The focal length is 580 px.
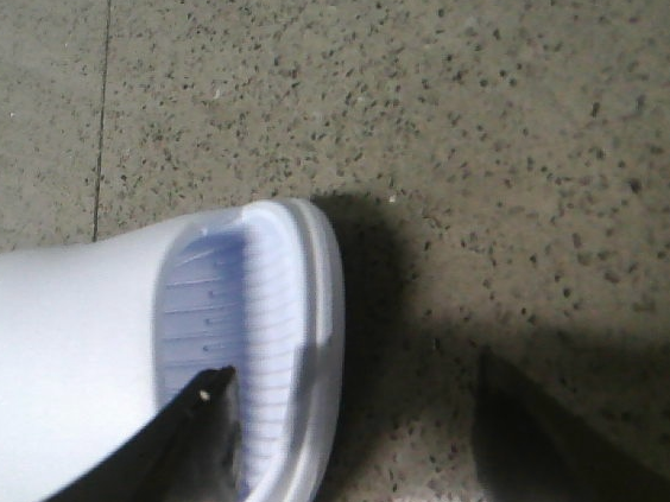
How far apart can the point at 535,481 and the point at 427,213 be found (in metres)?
0.09

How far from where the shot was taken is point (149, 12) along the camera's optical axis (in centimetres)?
28.2

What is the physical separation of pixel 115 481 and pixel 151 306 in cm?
9.1

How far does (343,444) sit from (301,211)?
0.07 metres

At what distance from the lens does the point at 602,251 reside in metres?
0.14

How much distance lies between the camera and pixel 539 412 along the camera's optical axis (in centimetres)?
9.0

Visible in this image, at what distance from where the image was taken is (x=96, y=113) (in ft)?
0.96

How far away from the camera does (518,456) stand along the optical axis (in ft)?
0.30

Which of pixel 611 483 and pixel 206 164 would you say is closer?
pixel 611 483

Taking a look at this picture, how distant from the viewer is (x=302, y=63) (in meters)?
0.21

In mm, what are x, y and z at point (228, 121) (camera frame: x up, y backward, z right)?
(51, -230, -42)

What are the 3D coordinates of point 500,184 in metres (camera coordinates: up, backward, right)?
(0.018, -0.156, 0.044)

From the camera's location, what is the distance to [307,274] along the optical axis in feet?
0.48

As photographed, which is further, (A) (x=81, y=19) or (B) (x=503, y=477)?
(A) (x=81, y=19)

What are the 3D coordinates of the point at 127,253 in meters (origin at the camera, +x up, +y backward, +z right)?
(-0.001, -0.174, -0.061)

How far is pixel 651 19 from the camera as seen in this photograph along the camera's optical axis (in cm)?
14.2

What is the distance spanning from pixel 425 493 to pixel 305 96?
0.13m

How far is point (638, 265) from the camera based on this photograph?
132 mm

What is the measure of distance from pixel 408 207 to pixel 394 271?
0.76 inches

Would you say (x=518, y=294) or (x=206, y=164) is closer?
(x=518, y=294)

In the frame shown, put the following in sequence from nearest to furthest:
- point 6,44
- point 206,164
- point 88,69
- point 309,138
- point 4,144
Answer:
point 309,138, point 206,164, point 88,69, point 4,144, point 6,44

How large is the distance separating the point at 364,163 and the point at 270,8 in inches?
3.42

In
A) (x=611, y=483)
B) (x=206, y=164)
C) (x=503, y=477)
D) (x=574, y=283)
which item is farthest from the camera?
(x=206, y=164)
